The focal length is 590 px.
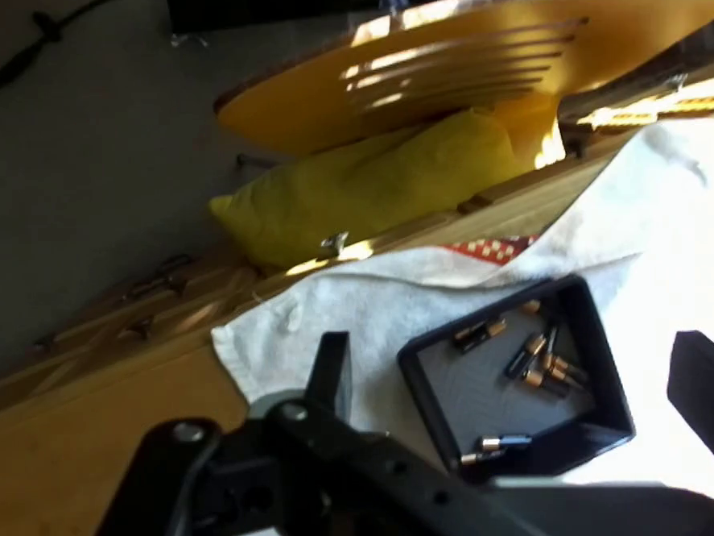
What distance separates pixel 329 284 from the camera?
50.8cm

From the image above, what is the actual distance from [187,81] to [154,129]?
0.380 feet

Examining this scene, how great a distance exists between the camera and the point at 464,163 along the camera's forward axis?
73.1 centimetres

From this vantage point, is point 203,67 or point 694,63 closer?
point 694,63

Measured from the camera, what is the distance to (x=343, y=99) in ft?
1.820

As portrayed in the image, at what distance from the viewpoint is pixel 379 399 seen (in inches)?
21.17

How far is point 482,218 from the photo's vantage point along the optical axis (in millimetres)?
505

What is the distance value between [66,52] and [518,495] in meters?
1.306

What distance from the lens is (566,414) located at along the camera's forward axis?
54.4 centimetres

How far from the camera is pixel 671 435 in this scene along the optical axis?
0.555m

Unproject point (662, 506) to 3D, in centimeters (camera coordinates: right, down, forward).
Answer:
(4.7, 3.7, 8.7)

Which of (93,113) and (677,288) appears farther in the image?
(93,113)

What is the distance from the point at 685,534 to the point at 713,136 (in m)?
0.499

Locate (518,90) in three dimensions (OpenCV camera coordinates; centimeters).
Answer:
(18.7, -20.5, 67.3)

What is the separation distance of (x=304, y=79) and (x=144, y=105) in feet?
2.741

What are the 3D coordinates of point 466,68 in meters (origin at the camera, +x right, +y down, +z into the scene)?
(0.104, -0.188, 0.555)

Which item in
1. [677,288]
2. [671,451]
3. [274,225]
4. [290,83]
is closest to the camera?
[290,83]

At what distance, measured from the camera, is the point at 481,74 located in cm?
58.3

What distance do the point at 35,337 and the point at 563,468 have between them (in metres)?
1.171

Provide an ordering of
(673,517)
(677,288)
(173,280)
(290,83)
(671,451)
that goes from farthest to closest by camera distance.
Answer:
(173,280) > (671,451) > (677,288) > (290,83) > (673,517)

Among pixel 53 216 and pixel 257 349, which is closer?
pixel 257 349

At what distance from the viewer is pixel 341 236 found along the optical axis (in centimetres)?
59.1

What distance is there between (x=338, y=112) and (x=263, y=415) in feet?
1.683
